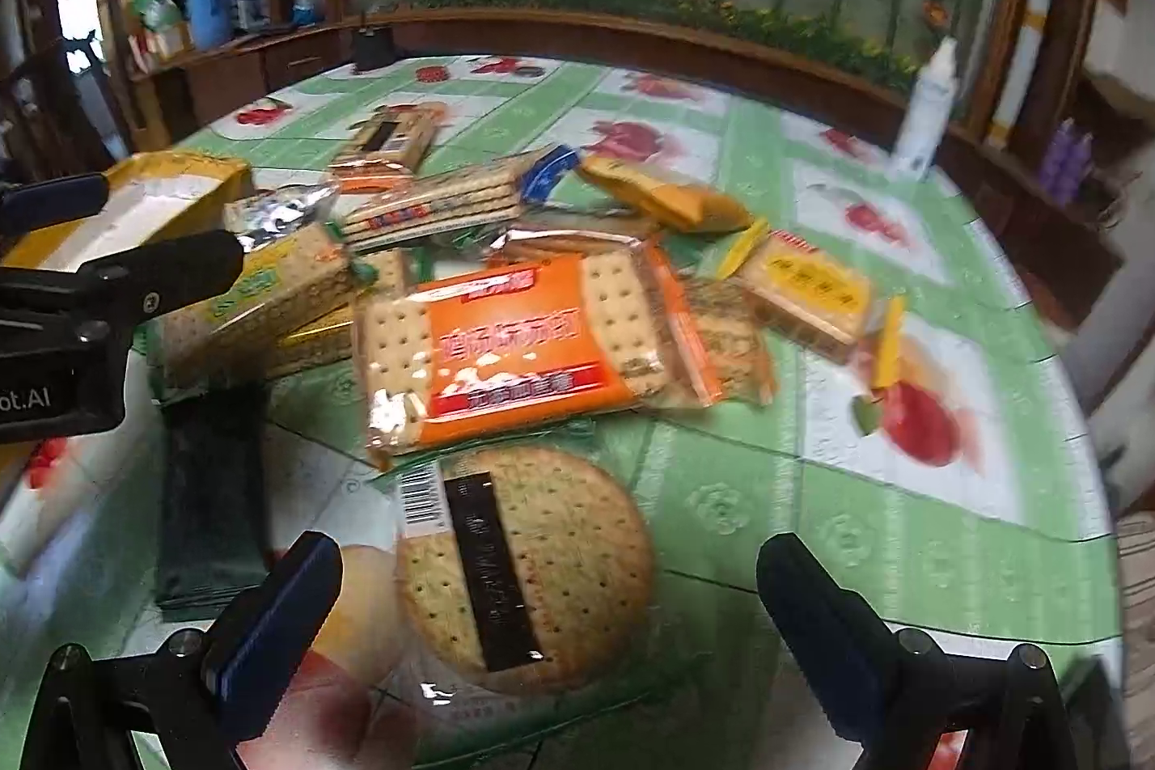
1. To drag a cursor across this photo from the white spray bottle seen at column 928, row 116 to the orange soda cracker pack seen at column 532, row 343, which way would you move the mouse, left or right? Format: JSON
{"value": "left"}
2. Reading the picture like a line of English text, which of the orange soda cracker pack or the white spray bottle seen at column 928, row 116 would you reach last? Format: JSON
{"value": "the white spray bottle"}
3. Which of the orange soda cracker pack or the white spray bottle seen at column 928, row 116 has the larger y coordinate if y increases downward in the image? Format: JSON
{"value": "the orange soda cracker pack"}
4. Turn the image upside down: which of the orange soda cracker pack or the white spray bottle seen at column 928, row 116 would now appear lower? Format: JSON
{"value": "the white spray bottle"}
